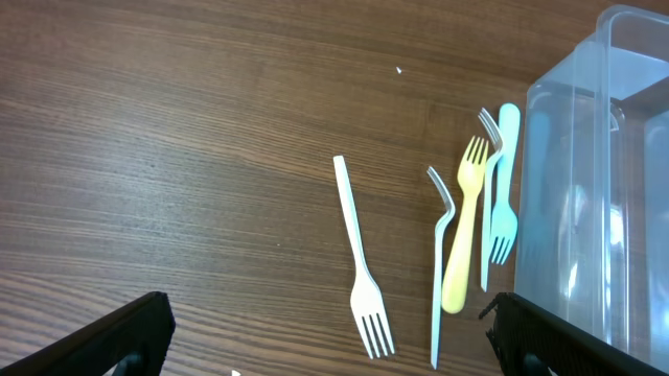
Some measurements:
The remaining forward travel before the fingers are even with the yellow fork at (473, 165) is 0.22 m.
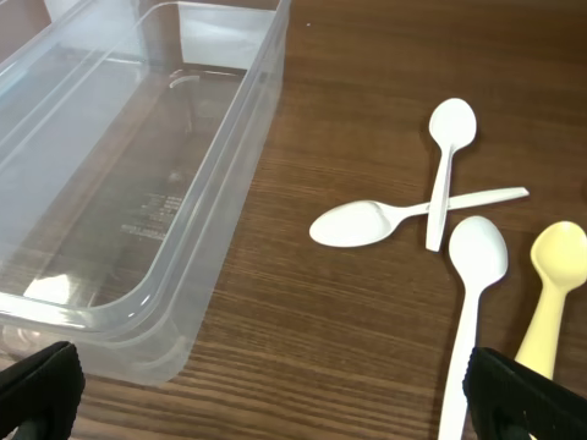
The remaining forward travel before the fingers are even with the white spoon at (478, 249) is 0.15 m.
